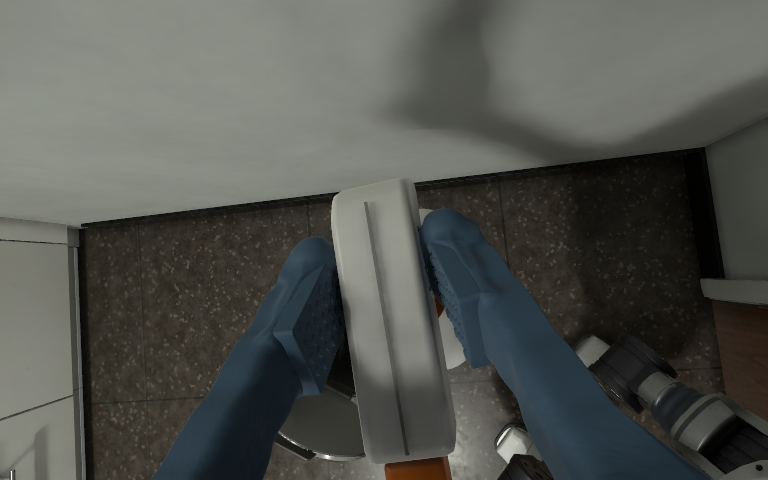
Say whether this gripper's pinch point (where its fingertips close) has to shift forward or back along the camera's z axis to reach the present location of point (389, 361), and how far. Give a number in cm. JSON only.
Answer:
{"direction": "back", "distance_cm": 2.1}

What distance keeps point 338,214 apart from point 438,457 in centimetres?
7.0

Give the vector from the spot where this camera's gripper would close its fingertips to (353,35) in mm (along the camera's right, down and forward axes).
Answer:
(-33, -226, 329)

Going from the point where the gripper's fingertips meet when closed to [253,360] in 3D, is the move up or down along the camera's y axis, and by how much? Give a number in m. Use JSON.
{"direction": "down", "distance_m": 0.019}

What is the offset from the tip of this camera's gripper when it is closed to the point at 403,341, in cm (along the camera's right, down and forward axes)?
(0.4, 1.9, -2.1)

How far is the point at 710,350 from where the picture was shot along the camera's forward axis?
1.198 metres

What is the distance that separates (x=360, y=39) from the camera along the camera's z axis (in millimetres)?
474

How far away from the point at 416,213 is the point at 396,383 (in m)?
0.052

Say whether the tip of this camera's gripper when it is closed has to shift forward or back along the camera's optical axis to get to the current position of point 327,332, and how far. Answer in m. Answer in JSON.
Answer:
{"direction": "back", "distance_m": 0.018}

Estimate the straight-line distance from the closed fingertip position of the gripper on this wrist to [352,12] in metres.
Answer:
0.370

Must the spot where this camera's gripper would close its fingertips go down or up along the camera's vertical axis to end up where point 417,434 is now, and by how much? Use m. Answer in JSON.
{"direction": "down", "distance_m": 0.041}

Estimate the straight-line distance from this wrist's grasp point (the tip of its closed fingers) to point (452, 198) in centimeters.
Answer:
121.9

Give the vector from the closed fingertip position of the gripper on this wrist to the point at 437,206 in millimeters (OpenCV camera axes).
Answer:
(163, -110, 1198)

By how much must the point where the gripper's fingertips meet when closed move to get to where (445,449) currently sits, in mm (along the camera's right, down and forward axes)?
(15, 45, -27)

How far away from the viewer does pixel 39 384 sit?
49.44 inches

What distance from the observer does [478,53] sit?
53.0 centimetres

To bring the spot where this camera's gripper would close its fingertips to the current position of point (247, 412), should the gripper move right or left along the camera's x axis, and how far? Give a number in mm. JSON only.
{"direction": "left", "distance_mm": 28}

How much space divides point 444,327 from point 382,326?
0.354 ft

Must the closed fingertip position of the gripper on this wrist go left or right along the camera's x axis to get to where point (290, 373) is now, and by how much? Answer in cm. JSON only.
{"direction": "left", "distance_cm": 2.3}

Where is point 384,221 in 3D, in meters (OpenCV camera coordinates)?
(0.000, -0.005, 0.120)
